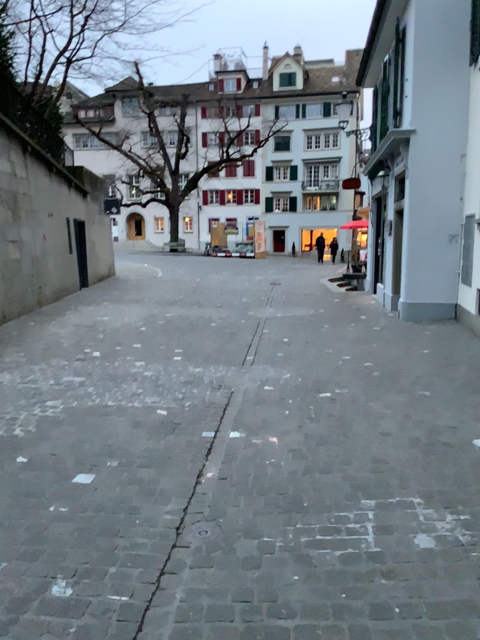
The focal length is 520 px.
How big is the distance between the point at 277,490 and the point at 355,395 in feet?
5.66

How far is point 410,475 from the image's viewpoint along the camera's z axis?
9.37 ft

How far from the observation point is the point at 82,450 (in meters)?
3.36

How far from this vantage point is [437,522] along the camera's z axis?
7.77ft

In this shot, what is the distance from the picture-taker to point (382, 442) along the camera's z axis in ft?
10.9

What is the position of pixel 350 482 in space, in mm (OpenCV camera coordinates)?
(600, 916, 2824)

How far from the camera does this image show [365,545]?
7.37ft

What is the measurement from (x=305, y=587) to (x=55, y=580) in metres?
0.99

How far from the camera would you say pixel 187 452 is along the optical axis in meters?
3.36

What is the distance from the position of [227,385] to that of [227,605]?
2901 mm

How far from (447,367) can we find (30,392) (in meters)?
3.78

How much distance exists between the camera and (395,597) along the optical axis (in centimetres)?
192

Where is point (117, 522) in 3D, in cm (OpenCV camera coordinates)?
(-58, 101, 251)

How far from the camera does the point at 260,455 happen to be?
3291mm

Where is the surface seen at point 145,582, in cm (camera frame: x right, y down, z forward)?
(-37, 107, 208)

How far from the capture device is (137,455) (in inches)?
130

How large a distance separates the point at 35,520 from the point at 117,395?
6.54ft
